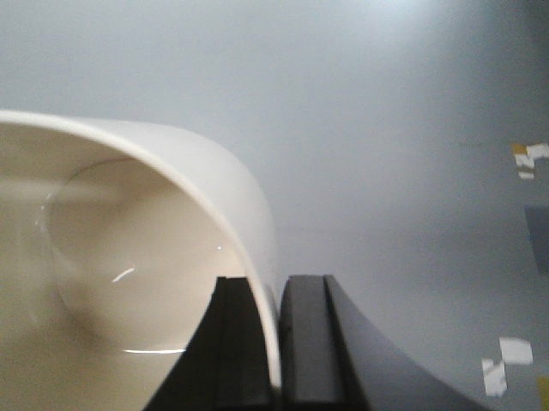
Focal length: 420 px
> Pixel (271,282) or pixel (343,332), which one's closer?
pixel (343,332)
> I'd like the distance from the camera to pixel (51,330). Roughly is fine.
162 millimetres
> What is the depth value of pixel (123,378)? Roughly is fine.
152 millimetres
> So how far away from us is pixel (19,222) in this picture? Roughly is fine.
155 millimetres
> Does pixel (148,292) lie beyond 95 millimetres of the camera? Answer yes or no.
yes
